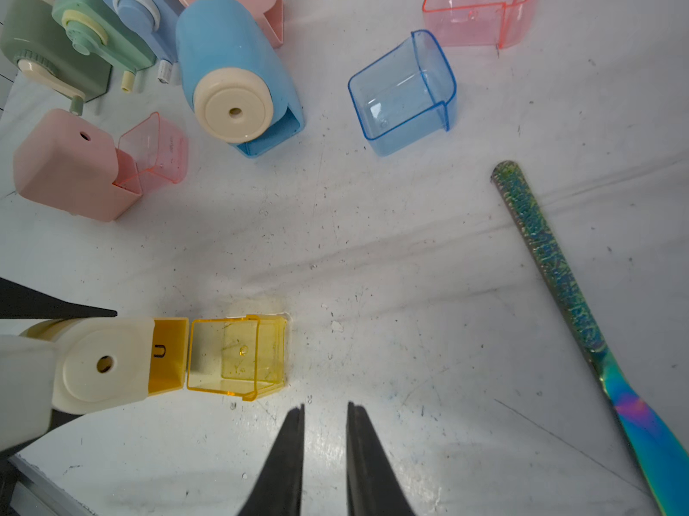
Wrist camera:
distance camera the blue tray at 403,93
Around 21cm.
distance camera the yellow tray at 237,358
Around 21cm.
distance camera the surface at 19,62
Around 28cm.
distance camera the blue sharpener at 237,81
Around 17cm.
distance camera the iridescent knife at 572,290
Around 16cm.
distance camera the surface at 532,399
Around 16cm.
